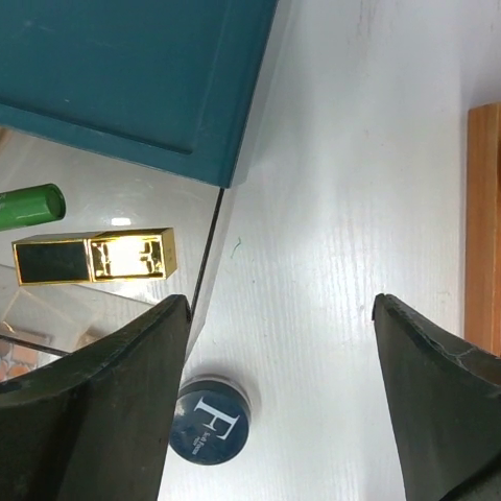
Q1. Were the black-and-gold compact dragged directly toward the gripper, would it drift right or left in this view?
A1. right

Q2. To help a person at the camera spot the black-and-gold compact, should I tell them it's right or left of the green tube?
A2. right

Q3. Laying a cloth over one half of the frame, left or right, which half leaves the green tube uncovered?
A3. right

